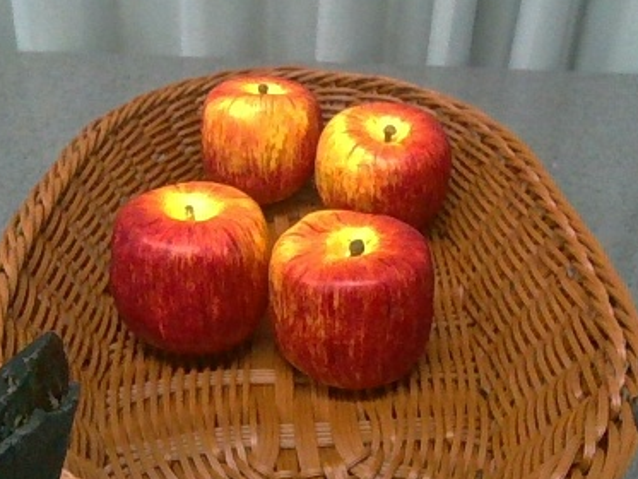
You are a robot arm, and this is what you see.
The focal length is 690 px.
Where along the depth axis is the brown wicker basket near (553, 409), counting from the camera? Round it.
roughly 0.24m
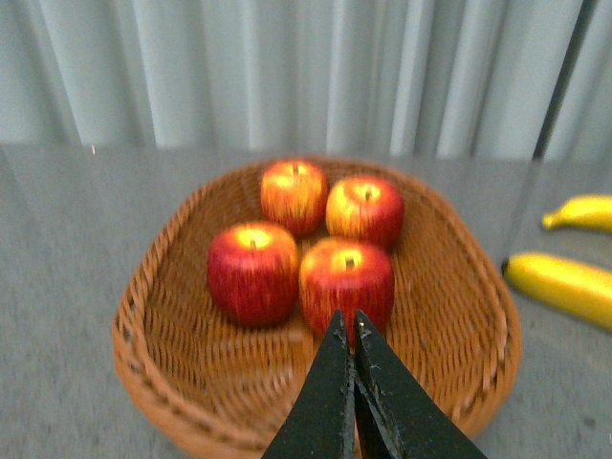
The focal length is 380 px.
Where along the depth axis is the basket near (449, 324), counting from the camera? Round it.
roughly 0.26m
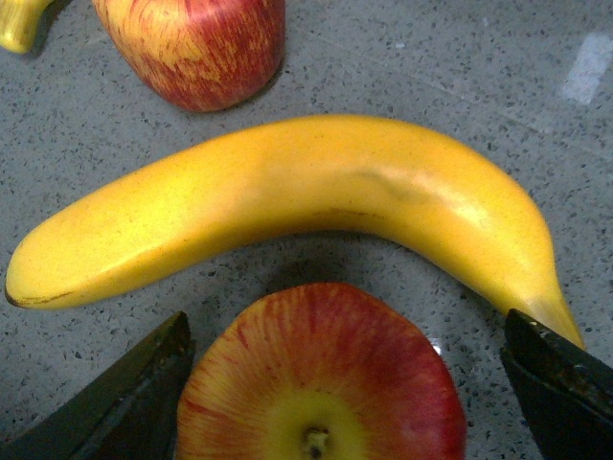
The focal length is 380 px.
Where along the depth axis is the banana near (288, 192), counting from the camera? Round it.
roughly 0.12m
